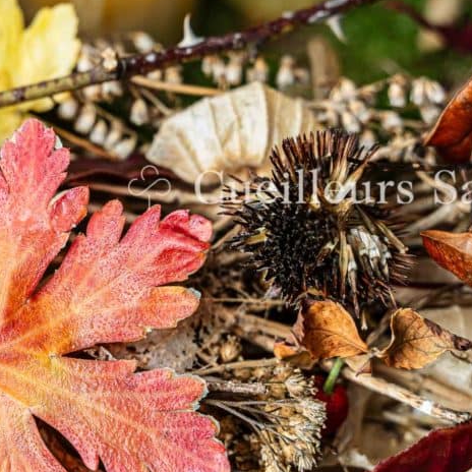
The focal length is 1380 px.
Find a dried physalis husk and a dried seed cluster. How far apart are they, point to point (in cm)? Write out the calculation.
Dried physalis husk: at (228, 133), depth: about 34.1 cm
Dried seed cluster: at (252, 456), depth: about 31.1 cm
Difference across the image: about 7.4 cm
Depth difference = 34.1 - 31.1 = 3.0 cm
Total distance = sqrt(difference across the image^2 + depth difference^2) = sqrt(7.4^2 + 3.0^2) = 8.0 cm
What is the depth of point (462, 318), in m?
0.329
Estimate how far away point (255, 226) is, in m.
0.306
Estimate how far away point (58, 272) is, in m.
0.308
